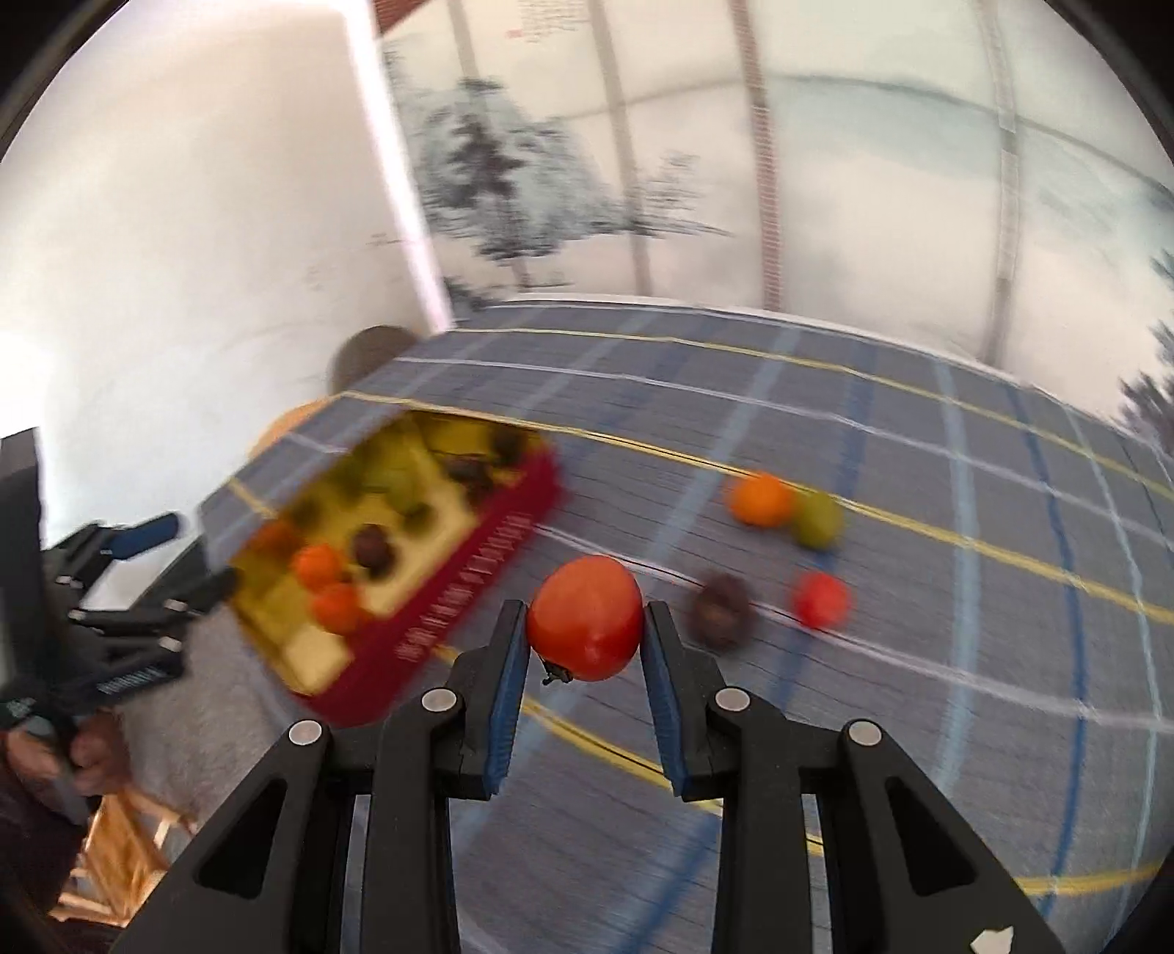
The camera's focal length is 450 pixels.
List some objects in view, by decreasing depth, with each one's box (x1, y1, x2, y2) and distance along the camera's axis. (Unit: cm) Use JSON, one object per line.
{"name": "green fruit", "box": [331, 456, 365, 500], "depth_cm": 35.4}
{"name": "dark purple fruit", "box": [464, 477, 495, 511], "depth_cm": 35.3}
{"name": "dark purple fruit", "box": [490, 425, 527, 468], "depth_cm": 34.0}
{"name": "green fruit", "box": [402, 502, 435, 536], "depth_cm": 34.0}
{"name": "dark purple fruit", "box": [445, 456, 490, 485], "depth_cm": 33.7}
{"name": "green fruit", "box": [381, 468, 423, 515], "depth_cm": 33.1}
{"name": "green fruit", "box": [285, 496, 322, 534], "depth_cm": 32.3}
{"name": "orange fruit", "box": [249, 517, 304, 558], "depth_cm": 30.3}
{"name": "dark purple fruit", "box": [351, 524, 396, 580], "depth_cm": 30.0}
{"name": "orange fruit", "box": [291, 543, 346, 592], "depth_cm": 27.9}
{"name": "orange fruit", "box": [726, 472, 797, 528], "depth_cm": 26.4}
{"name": "orange fruit", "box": [310, 581, 368, 637], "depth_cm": 24.9}
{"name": "green fruit", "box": [792, 491, 844, 551], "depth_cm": 24.0}
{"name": "red box", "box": [298, 445, 561, 727], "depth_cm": 21.6}
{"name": "dark purple fruit", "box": [688, 572, 755, 652], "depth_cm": 21.2}

